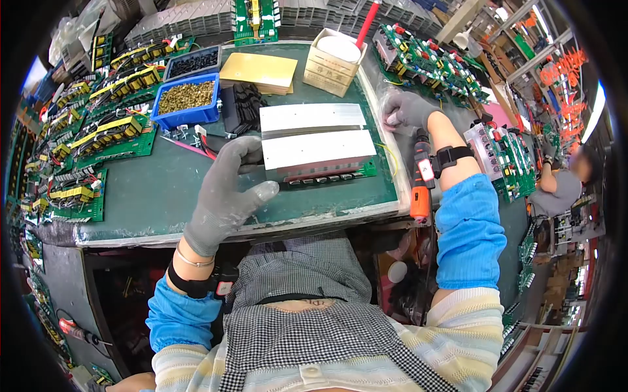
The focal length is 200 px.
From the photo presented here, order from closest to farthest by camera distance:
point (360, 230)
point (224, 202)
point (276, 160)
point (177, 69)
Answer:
point (224, 202), point (276, 160), point (177, 69), point (360, 230)

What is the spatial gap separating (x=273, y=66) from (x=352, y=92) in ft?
0.654

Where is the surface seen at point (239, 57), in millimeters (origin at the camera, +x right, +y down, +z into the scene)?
(-170, -318, 368)

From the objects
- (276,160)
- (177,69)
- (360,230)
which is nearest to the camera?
(276,160)

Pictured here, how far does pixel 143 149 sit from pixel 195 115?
14.2 centimetres

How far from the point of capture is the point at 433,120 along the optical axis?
0.293m

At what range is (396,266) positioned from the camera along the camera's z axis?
2.473 feet

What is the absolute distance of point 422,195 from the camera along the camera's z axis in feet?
1.161

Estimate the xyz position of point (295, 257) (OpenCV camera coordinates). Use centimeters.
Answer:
(-4.2, 15.6, 47.3)

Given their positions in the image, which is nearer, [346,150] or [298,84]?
[346,150]

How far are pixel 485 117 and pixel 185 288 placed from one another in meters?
0.829

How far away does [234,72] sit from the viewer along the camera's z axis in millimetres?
360

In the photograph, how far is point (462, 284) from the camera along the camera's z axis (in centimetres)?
18.8

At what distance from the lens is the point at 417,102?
32.3cm

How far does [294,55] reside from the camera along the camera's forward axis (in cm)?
43.6

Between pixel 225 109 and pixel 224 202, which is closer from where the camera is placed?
pixel 224 202

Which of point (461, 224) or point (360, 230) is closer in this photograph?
point (461, 224)

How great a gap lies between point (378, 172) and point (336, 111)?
160 mm

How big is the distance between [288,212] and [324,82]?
0.970 feet

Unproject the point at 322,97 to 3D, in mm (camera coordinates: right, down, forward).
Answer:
(23, -219, 423)

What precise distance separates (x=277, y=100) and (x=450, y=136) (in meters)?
0.352

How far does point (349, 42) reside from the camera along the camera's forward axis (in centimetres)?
35.2

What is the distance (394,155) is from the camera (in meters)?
0.412
